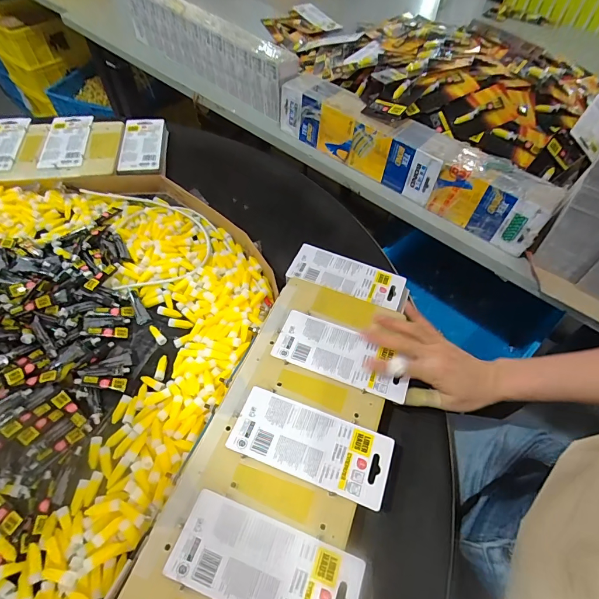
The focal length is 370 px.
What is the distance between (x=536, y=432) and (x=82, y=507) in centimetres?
53.8

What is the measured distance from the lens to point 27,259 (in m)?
0.50

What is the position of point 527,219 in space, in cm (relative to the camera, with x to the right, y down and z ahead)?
(32.9, -11.5, 53.4)

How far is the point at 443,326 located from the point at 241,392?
604 mm

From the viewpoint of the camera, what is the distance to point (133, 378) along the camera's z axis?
43.8 centimetres

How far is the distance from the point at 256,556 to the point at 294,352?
198mm

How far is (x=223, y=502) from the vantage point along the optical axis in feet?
1.11

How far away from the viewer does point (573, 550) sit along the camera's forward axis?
0.22 meters

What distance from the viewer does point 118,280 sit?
0.51 m

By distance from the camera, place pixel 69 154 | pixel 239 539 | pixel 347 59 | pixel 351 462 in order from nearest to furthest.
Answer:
pixel 239 539
pixel 351 462
pixel 69 154
pixel 347 59

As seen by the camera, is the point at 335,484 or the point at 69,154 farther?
the point at 69,154

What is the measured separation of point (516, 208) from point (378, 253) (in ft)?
0.67

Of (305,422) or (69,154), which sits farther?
(69,154)

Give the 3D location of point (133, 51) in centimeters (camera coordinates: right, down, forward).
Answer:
(-43.5, -65.1, 96.8)

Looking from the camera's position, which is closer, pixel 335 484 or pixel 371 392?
pixel 335 484

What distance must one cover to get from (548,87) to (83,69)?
184.8 centimetres

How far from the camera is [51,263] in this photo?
0.50m

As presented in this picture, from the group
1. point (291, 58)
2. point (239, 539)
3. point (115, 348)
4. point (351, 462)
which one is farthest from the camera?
point (291, 58)

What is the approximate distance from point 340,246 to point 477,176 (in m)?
0.23

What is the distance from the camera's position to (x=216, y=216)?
57.5 cm

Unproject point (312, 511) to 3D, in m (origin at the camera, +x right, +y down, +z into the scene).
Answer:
(0.012, 0.193, 0.338)

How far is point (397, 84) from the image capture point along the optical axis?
63.7cm

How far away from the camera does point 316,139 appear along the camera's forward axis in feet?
2.31
